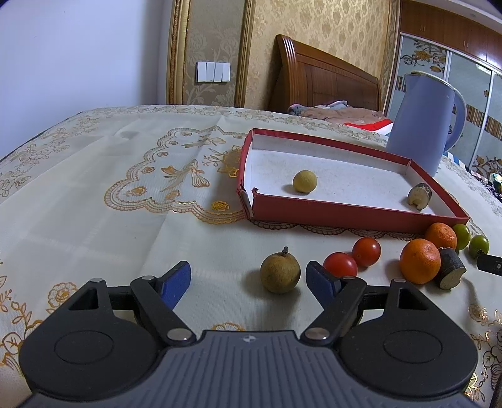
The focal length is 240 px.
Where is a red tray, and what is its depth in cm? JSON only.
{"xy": [345, 213], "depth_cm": 21.0}
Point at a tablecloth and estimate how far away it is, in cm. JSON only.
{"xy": [94, 201], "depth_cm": 21.6}
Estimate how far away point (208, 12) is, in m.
0.704
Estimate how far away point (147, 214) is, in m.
0.212
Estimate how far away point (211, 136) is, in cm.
39.4
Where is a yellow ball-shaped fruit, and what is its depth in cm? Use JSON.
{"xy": [304, 181], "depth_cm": 26.4}
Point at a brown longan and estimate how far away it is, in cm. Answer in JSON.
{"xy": [280, 274], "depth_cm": 14.8}
